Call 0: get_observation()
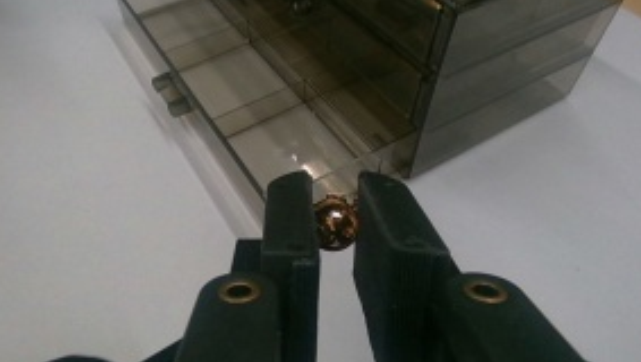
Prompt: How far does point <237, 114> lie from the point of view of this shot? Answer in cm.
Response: About 29.8 cm.

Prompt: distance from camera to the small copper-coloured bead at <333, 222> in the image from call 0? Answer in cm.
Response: About 9.2 cm.

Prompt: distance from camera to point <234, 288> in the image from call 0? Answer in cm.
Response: About 6.8 cm.

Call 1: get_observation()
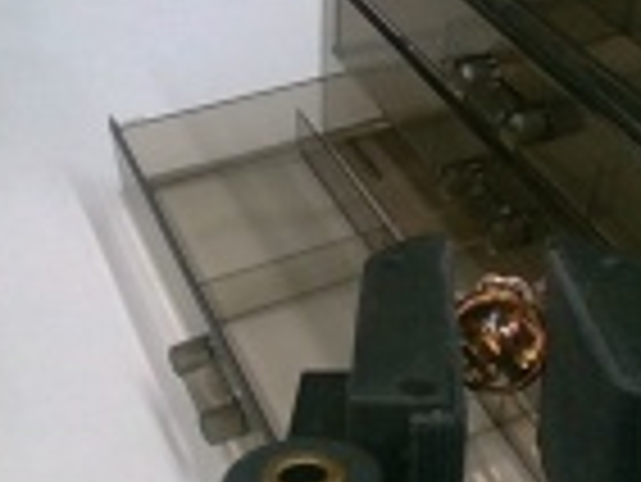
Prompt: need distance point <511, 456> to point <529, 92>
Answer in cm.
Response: About 9.9 cm.

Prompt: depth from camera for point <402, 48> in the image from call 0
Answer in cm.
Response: About 22.9 cm.

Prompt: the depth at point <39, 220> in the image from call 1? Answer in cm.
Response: About 35.0 cm.

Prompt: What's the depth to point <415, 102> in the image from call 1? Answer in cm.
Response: About 30.8 cm.

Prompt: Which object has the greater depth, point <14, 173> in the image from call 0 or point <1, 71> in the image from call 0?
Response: Point <1, 71> in the image from call 0.

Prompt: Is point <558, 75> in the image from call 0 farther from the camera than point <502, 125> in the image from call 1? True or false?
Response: True.

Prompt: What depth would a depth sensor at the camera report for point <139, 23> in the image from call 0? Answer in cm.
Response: About 30.7 cm.

